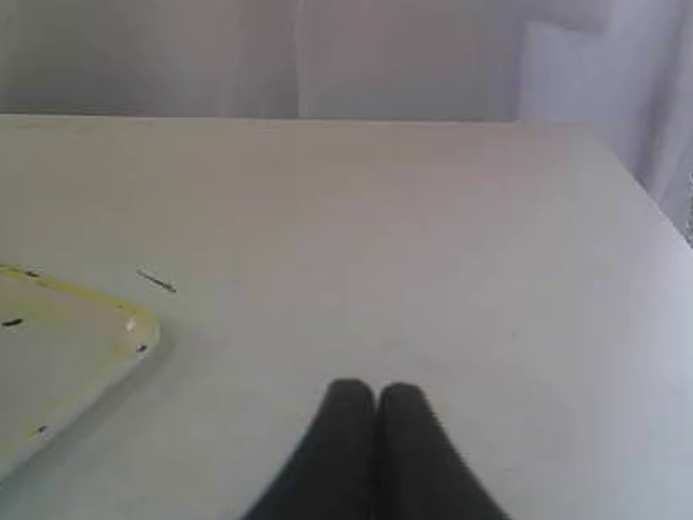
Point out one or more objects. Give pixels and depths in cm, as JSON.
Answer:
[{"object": "tray", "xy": [26, 368], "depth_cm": 42.1}]

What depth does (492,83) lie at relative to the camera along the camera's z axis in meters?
0.79

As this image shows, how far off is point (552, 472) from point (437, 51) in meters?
0.49

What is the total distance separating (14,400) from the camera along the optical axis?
15.70 inches

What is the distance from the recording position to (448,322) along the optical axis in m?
0.46

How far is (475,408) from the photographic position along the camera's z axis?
40.2 centimetres

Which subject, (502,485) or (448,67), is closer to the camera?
(502,485)

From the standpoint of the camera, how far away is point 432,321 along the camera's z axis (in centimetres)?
46.5

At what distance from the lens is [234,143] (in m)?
0.69

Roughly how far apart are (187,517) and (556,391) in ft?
0.62

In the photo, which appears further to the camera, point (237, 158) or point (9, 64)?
point (9, 64)

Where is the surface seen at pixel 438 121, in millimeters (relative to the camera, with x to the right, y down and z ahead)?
(85, -127, 749)

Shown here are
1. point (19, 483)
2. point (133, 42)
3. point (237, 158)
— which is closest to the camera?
point (19, 483)

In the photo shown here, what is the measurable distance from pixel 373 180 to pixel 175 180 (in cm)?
14.9

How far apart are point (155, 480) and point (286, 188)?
30.2 centimetres

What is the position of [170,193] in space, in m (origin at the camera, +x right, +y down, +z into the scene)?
(-0.128, -0.049, 0.606)

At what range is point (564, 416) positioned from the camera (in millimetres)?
401

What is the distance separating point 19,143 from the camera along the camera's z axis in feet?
2.23
